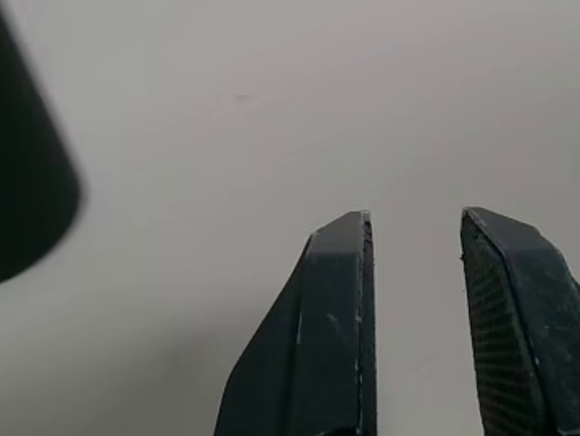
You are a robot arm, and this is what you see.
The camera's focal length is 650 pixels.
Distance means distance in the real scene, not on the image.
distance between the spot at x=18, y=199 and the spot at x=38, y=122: 0.024 metres
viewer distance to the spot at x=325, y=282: 0.076 metres
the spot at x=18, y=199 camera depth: 0.201 metres
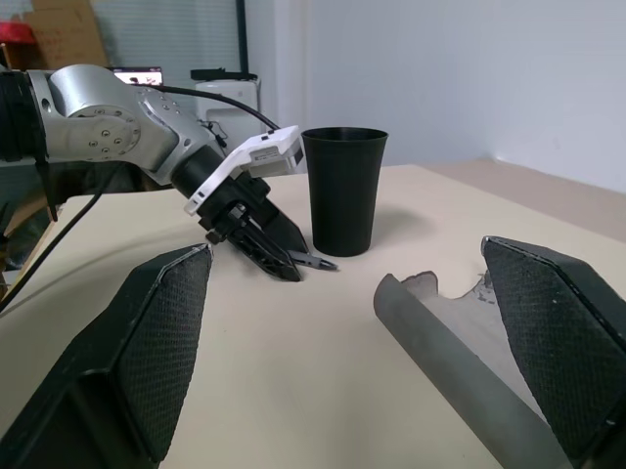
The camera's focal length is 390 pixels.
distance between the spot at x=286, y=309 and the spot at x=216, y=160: 0.144 metres
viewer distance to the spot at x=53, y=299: 0.316 metres
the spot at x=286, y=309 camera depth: 0.300 metres
